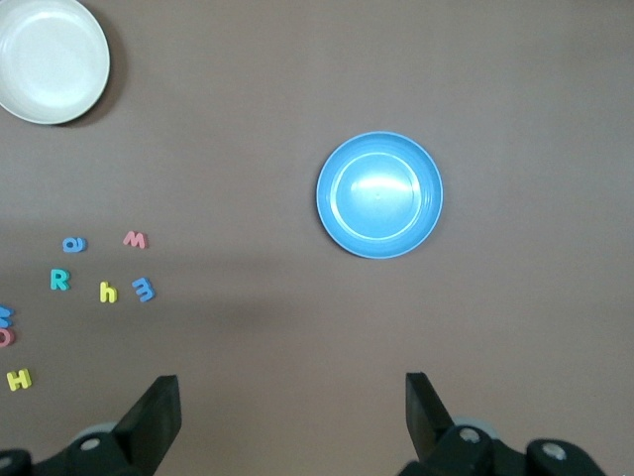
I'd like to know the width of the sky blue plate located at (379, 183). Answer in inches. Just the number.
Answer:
7.7
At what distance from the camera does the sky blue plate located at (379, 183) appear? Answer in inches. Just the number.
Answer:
24.1
